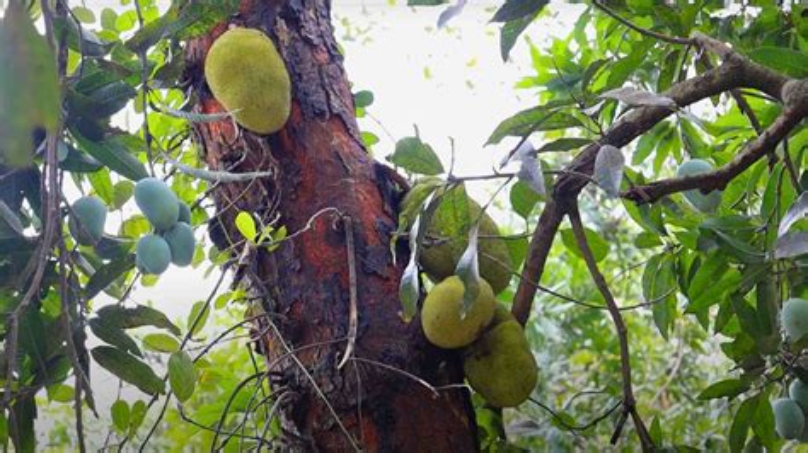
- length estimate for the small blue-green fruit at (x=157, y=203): 0.1m
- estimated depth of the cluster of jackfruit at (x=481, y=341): 3.6m
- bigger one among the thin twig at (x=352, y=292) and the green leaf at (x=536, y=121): The thin twig
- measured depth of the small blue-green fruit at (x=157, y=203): 3.2m
